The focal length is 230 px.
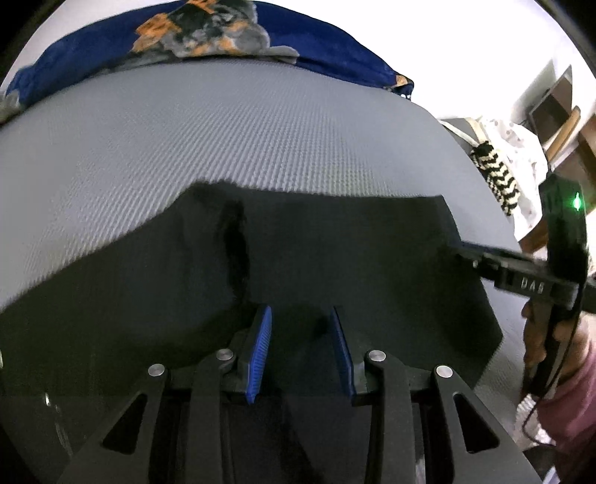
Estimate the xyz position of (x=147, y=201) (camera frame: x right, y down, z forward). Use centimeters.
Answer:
(-10.3, -3.4, 12.9)

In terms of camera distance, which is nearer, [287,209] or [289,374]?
[289,374]

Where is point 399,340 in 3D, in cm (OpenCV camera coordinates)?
(7.0, 6.3, 14.2)

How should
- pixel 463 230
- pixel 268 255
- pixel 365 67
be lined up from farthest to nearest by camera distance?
pixel 365 67 → pixel 463 230 → pixel 268 255

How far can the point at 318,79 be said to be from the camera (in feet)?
1.064

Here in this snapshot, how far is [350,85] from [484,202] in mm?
364

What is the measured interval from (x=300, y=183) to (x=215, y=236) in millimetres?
84

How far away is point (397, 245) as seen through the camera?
0.181 m

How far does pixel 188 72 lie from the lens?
224 mm

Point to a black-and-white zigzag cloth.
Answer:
[495, 171]

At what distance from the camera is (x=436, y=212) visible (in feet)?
0.730

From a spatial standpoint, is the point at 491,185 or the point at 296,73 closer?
the point at 296,73

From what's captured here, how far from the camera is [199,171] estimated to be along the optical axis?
0.505ft

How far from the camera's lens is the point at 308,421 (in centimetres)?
9.9

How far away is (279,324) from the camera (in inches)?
4.81

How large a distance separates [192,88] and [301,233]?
0.790ft

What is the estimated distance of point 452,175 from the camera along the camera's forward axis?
33.2cm

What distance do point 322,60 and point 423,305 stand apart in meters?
0.437
